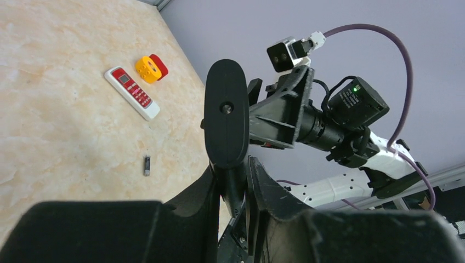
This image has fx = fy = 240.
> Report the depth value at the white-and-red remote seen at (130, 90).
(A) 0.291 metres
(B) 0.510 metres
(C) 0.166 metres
(B) 0.510 metres
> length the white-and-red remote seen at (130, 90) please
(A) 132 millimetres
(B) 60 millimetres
(A) 132 millimetres
